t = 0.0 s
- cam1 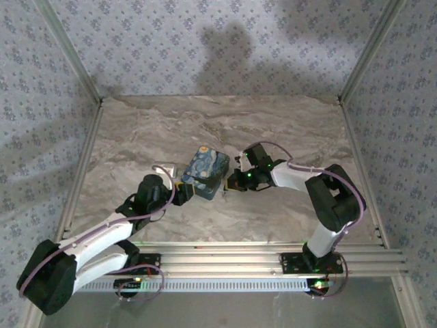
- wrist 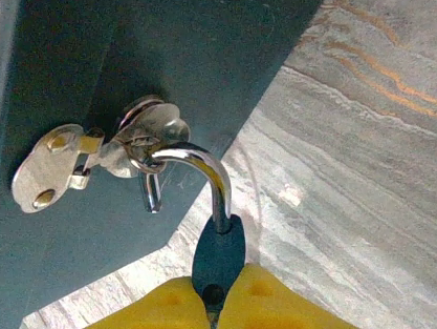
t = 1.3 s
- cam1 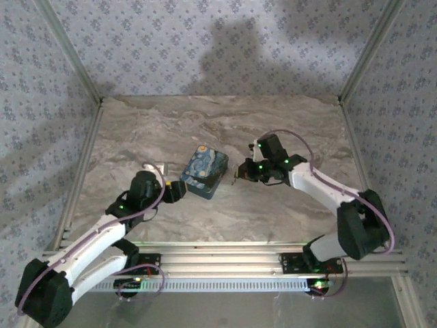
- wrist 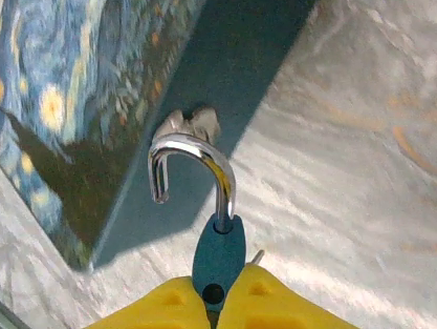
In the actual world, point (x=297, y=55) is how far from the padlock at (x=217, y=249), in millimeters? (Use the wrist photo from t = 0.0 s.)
53 mm.
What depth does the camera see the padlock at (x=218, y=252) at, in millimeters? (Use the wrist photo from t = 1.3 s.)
91 mm.
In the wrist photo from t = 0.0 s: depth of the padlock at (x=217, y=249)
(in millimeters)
91 mm.
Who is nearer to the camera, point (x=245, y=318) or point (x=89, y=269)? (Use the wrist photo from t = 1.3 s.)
Point (x=245, y=318).
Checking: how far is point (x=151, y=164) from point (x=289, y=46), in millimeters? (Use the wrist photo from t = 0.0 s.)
47 mm.
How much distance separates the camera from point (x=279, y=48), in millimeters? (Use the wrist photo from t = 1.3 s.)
184 mm.
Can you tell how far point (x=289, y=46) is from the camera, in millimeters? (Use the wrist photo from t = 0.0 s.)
103 mm.
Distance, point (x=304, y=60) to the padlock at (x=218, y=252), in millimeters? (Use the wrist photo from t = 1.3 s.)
128 mm.
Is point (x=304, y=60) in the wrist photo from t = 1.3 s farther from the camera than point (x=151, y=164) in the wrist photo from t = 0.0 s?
Yes.
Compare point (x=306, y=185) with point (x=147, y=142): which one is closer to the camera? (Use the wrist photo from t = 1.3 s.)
Point (x=147, y=142).
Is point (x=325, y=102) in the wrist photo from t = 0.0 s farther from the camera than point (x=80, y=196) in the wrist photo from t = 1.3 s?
No.
